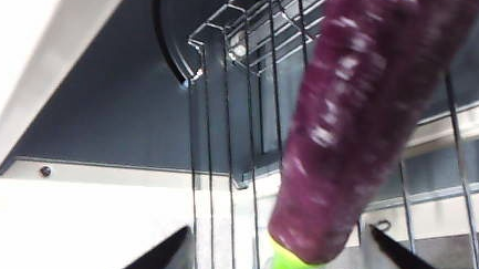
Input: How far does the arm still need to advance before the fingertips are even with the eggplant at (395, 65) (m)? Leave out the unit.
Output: 0.019
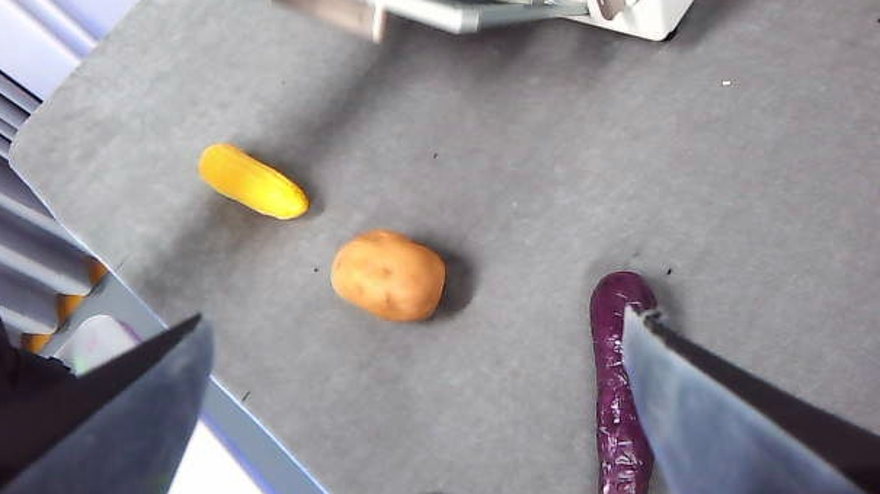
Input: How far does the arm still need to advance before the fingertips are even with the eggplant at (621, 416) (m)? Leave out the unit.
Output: 0.186
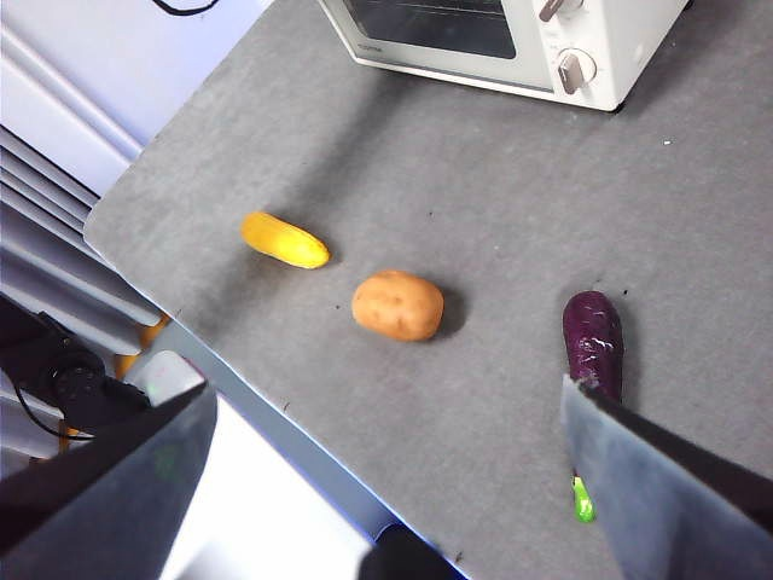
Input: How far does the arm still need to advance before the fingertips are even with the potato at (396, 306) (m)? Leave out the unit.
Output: 0.322
